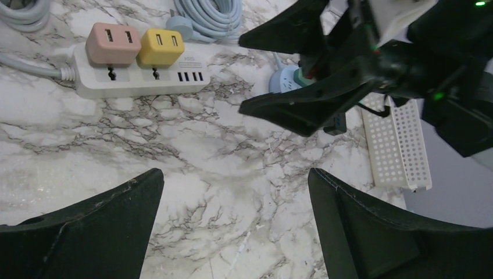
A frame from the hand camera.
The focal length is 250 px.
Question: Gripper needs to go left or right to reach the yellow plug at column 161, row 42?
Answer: left

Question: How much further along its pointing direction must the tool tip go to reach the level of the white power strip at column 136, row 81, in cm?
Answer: 15.8 centimetres

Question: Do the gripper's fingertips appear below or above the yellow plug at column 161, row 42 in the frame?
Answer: below

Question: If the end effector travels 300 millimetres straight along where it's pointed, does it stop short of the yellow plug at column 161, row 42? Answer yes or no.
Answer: no

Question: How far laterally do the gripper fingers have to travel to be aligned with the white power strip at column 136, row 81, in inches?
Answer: 4.8 inches left

